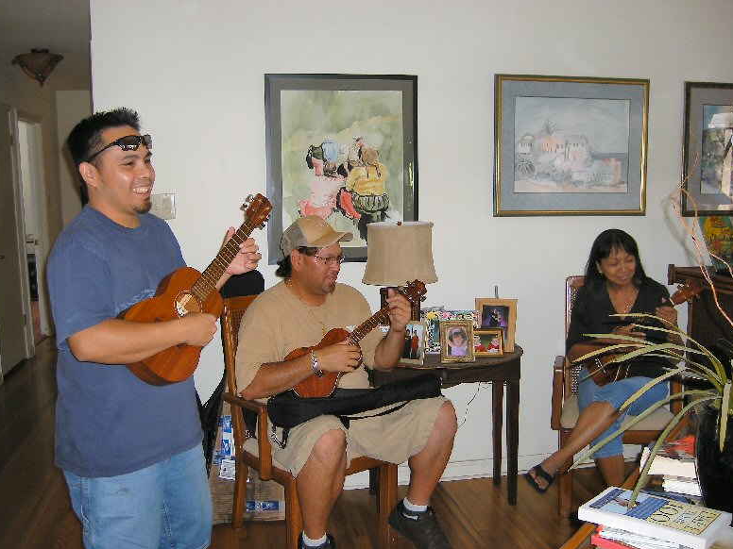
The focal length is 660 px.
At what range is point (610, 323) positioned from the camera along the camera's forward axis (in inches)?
115

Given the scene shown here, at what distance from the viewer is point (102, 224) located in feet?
5.32

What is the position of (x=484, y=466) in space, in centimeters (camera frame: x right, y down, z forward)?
(58, 95, 329)

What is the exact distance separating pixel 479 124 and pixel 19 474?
2852 millimetres

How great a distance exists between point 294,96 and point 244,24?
0.38m

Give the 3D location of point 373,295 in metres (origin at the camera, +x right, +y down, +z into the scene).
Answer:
(0.03, 0.10, 3.13)

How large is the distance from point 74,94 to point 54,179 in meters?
0.89

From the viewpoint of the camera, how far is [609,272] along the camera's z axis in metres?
2.97

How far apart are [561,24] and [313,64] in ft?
4.00

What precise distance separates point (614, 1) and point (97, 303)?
113 inches

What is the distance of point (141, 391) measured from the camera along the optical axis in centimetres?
164

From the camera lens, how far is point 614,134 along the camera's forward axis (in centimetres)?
329

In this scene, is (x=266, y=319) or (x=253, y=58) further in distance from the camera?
(x=253, y=58)

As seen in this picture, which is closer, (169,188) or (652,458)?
(652,458)

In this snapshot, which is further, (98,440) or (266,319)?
(266,319)

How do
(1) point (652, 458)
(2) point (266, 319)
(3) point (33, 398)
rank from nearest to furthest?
(1) point (652, 458), (2) point (266, 319), (3) point (33, 398)

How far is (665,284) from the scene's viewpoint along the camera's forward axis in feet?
11.2

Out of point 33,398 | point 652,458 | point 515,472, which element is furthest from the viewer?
point 33,398

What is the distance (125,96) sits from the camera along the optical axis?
2.89 metres

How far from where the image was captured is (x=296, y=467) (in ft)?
7.38

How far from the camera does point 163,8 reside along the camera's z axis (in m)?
2.88

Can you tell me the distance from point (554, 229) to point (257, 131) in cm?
151

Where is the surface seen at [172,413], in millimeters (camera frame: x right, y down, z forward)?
(-498, 357, 1705)
